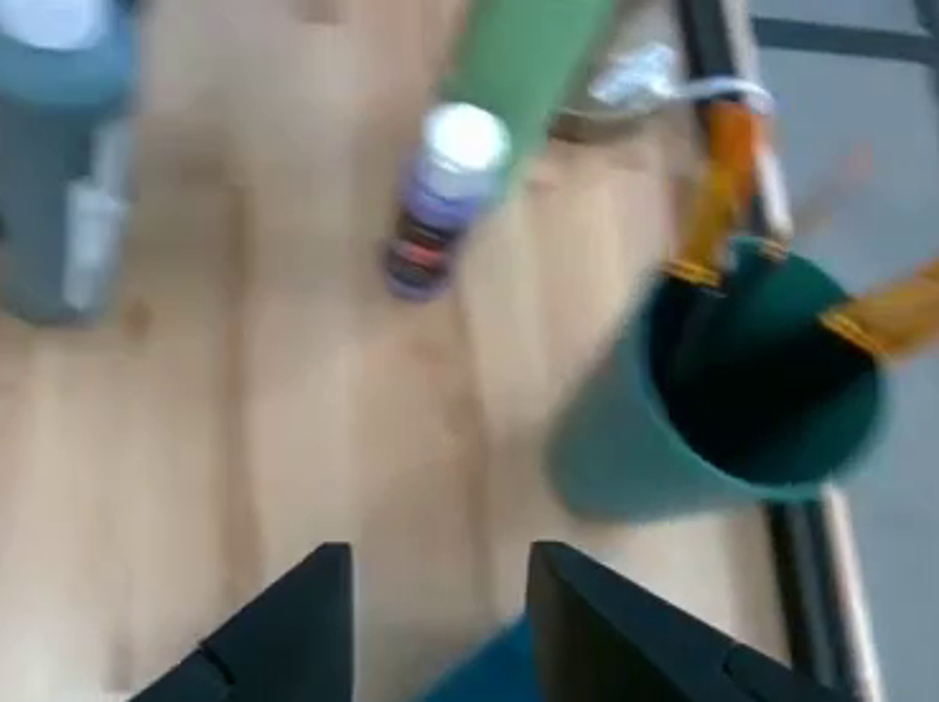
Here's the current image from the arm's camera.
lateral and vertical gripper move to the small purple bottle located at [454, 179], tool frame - right 15 millimeters; up 41 millimeters
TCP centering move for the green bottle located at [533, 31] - right 42 millimeters; up 90 millimeters
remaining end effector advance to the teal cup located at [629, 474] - 164 millimeters
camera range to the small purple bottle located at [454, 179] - 294 millimeters
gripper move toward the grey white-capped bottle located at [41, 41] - left 93 millimeters; up 78 millimeters; forward 126 millimeters
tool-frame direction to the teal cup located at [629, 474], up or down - down
